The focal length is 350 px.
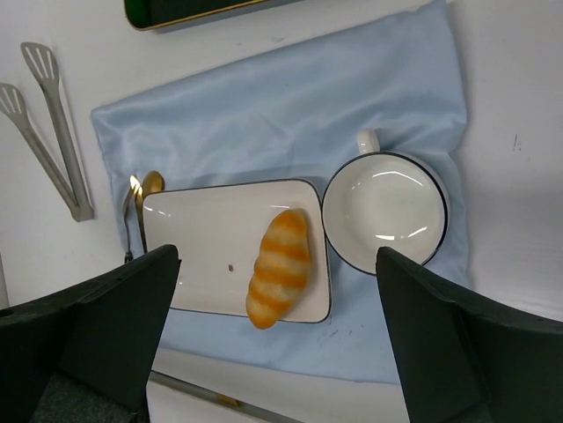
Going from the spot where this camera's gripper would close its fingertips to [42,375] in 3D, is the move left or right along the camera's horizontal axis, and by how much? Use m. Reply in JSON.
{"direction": "left", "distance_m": 0.044}

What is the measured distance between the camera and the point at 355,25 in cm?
32.4

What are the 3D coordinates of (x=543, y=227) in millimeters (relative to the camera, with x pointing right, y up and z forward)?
(212, -16, 285)

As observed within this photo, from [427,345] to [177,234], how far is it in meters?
0.391

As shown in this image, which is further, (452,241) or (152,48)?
(152,48)

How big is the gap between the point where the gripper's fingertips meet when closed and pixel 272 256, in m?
0.201

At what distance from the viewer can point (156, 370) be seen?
0.531 meters

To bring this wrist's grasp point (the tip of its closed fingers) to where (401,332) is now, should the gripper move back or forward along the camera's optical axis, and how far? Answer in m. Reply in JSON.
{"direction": "back", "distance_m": 0.033}

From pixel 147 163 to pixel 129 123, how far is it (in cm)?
5.7

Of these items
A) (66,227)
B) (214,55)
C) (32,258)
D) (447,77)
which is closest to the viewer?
(447,77)

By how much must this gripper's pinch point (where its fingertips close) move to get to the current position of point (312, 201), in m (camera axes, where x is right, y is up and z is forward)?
(0.029, 0.027, 0.193)

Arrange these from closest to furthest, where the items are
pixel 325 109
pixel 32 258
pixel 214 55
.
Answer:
pixel 325 109
pixel 214 55
pixel 32 258

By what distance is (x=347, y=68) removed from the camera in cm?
32.2

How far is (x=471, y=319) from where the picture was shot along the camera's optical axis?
7.3 cm

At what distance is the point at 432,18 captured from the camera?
0.277 meters

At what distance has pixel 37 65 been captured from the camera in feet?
1.775

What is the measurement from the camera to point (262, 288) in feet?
1.157

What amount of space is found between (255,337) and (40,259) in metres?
0.464

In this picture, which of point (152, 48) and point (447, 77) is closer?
point (447, 77)

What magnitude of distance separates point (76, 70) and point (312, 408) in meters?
0.567

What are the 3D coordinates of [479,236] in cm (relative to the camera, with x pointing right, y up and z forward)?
(17.1, -2.5, 30.7)

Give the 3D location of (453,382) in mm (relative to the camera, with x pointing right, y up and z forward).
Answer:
(38, -40, 79)

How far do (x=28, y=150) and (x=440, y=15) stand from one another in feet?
2.148

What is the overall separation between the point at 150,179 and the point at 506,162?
1.354 ft

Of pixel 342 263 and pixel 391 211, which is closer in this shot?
pixel 391 211

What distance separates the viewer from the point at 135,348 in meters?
0.108

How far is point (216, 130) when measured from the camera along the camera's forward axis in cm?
40.6
